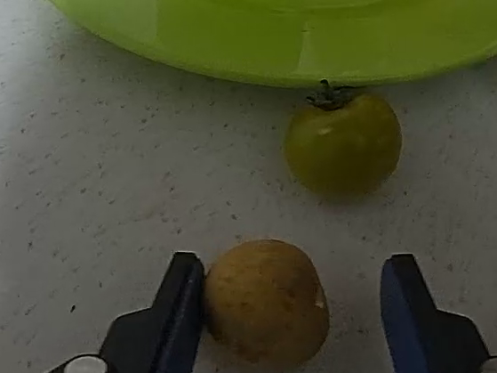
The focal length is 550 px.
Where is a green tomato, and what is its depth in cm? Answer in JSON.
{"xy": [341, 143], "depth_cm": 13.2}
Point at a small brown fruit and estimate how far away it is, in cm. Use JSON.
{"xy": [267, 301], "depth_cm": 10.6}
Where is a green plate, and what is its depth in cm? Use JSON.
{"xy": [300, 31], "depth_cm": 16.2}
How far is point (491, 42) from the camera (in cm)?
16.1
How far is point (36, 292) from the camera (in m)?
0.124
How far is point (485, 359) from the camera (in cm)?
8.0
